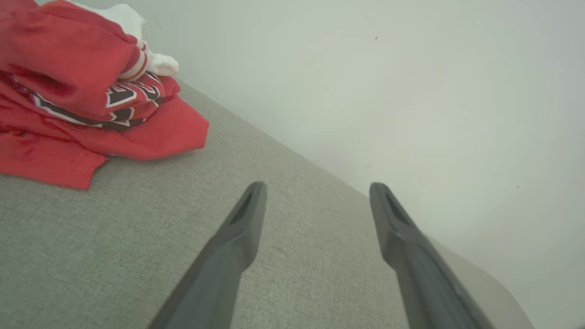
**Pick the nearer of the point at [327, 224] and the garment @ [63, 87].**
the garment @ [63, 87]

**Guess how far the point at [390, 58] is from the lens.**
54.3 cm

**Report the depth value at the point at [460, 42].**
51.8 cm

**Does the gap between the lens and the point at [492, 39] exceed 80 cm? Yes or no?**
no

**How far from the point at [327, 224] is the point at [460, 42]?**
49.0 cm

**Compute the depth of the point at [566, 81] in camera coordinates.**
53.6 cm

